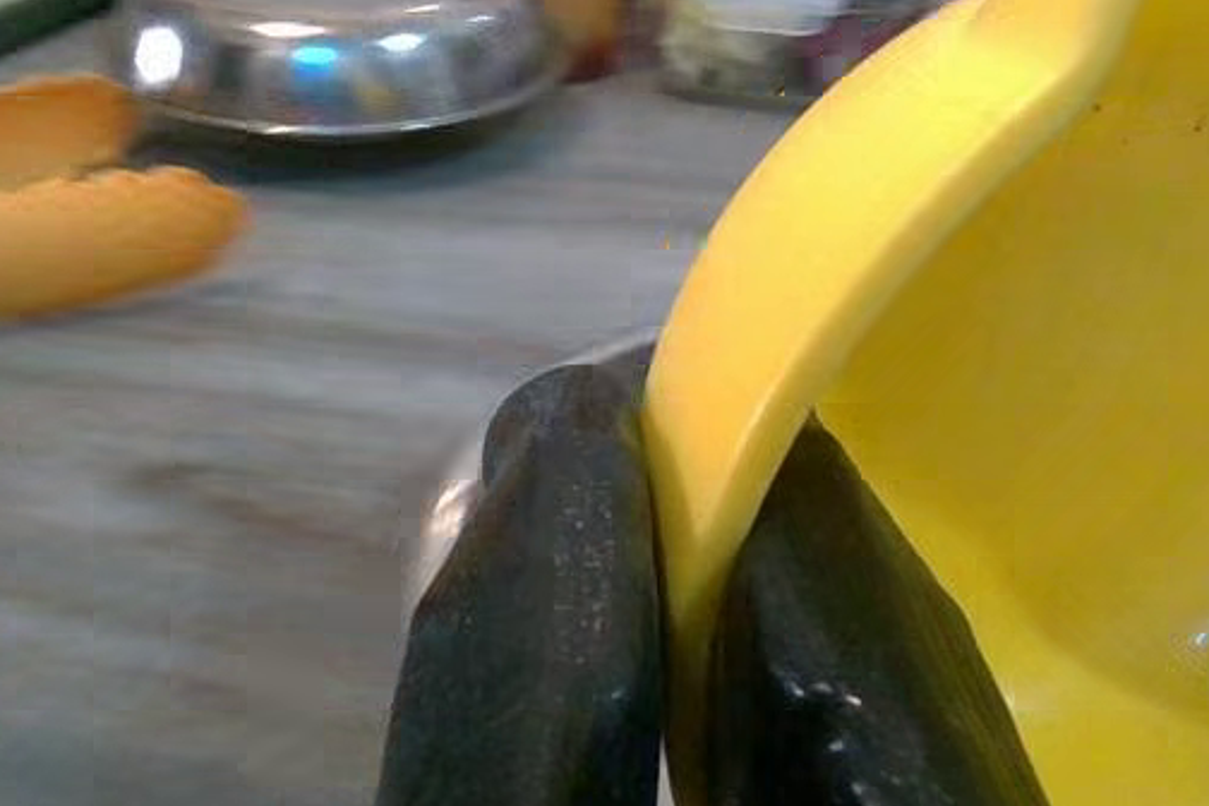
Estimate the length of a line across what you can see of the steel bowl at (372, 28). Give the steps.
Actual size ~ 14.5 cm
Endpoints: (121, 28), (552, 28)
Size in pixels = 552 - 121 = 431 px
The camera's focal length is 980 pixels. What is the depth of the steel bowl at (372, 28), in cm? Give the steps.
Depth = focal length * actual size / size in pixels = 980 * 14.5 / 431 = 33.0 cm
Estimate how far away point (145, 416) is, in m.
0.204
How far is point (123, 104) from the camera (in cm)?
32.1
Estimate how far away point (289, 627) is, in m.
0.157
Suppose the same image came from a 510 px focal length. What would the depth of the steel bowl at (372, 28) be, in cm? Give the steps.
Depth = focal length * actual size / size in pixels = 510 * 14.5 / 431 = 17.2 cm
